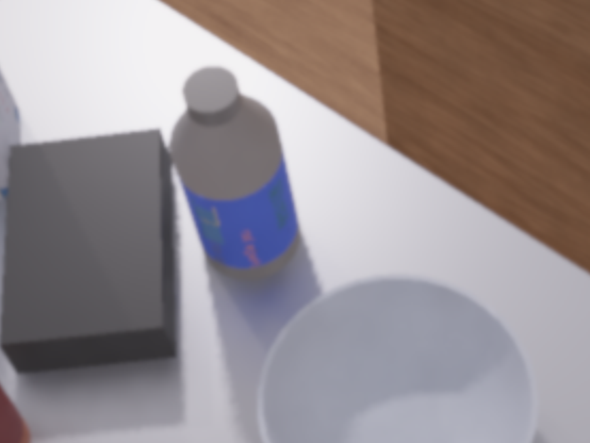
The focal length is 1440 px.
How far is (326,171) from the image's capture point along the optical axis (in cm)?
87.6

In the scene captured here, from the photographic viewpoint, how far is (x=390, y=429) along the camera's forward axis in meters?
0.783

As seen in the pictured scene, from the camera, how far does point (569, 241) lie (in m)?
1.528

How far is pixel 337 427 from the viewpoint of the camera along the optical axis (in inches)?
30.95

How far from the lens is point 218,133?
74.0cm

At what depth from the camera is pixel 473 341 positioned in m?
0.782

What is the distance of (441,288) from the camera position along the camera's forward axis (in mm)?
775
